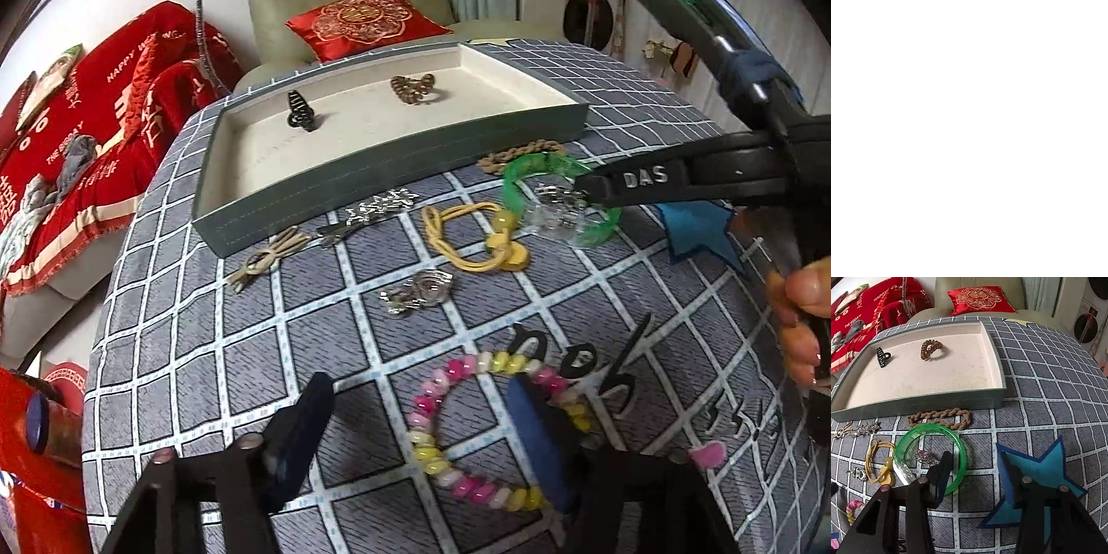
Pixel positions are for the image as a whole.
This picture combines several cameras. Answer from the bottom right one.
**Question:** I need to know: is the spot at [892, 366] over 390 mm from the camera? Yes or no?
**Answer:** No.

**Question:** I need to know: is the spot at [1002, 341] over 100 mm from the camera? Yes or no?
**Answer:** Yes.

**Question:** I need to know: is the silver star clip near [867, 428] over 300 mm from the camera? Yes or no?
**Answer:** No.

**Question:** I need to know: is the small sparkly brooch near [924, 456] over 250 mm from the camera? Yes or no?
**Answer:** No.

